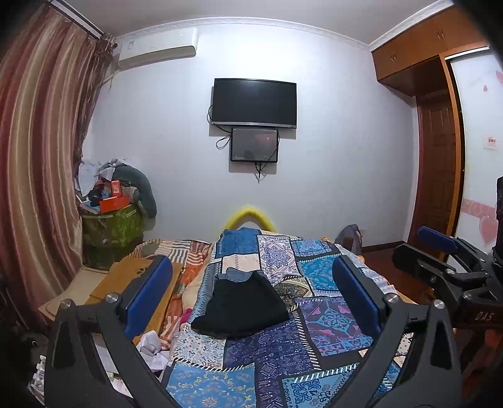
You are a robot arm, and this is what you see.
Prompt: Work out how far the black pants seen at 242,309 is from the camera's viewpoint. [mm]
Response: 465 mm

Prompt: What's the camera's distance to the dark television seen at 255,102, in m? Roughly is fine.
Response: 1.46 m

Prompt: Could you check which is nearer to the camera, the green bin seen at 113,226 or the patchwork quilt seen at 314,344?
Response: The patchwork quilt

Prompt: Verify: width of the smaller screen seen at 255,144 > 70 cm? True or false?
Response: False

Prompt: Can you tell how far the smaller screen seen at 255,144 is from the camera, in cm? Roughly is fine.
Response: 153 cm

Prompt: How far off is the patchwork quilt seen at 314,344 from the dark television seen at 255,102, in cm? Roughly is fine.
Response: 162 cm

